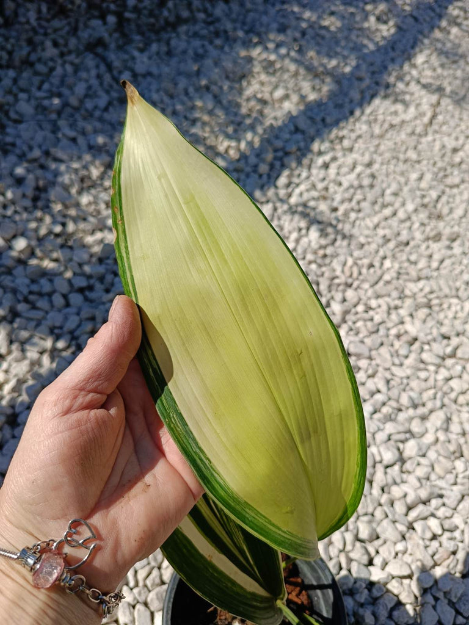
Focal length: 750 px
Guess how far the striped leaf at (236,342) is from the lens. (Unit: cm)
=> 30.8 centimetres
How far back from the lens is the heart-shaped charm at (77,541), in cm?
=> 30.9 centimetres
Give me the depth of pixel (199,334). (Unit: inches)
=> 12.1 inches
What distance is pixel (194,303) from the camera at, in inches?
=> 12.1 inches
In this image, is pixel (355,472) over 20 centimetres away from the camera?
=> yes
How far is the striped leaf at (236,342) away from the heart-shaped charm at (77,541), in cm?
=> 10.5 centimetres
